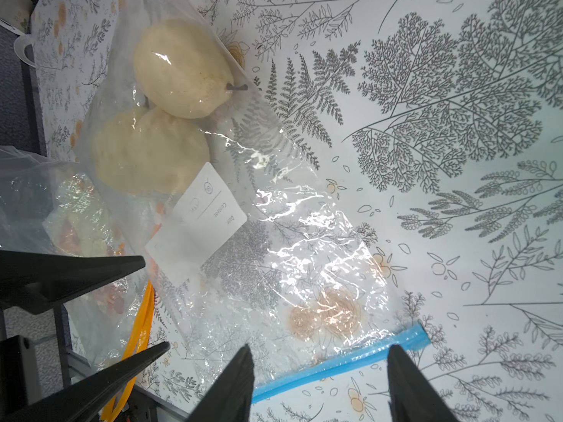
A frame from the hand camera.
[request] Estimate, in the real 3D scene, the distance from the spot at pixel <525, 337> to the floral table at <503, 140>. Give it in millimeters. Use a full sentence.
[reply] From the spot at pixel <525, 337> to the floral table at <503, 140> it is 106 mm.
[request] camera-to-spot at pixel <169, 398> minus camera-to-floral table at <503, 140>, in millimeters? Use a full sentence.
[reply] Along the optical axis, the spot at pixel <169, 398> is offset behind the floral table at <503, 140> by 260 mm.
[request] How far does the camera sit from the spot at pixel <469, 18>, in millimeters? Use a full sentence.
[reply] The camera is separated from the spot at pixel <469, 18> by 138 mm.
